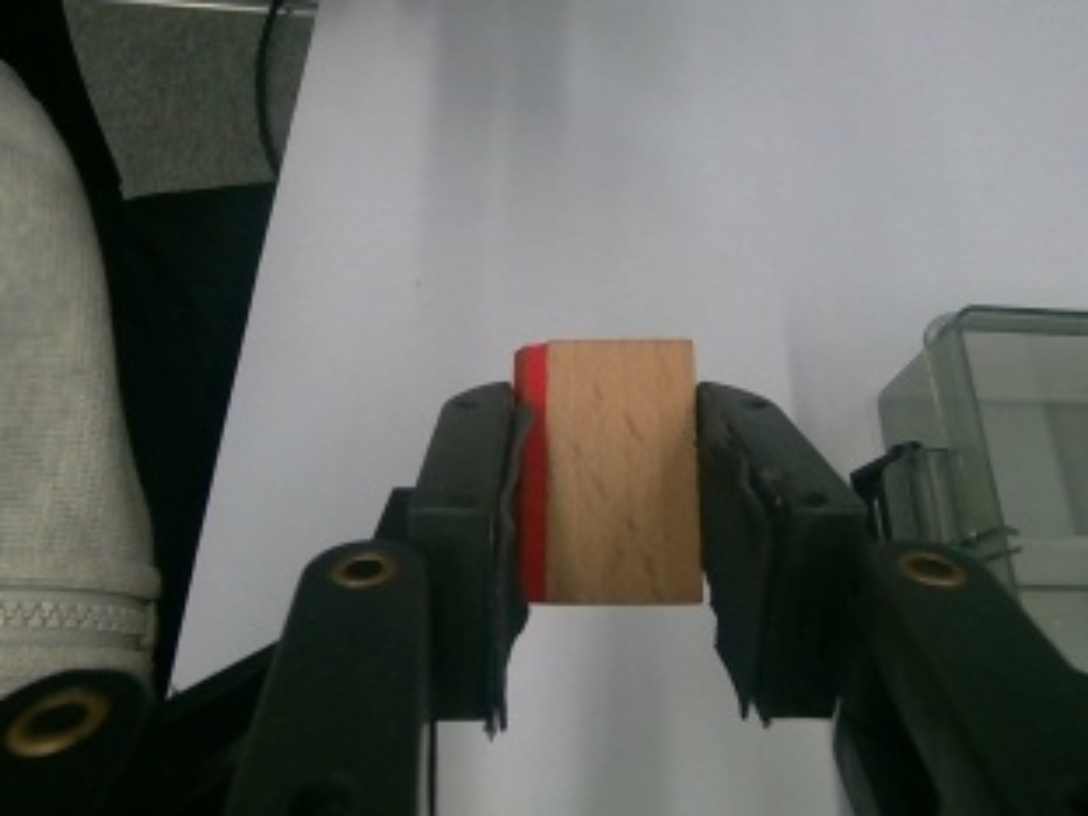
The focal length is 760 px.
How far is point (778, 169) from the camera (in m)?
0.22
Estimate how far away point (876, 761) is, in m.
0.06
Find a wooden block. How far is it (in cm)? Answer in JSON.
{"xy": [606, 495], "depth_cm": 8.5}
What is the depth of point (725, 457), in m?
0.08
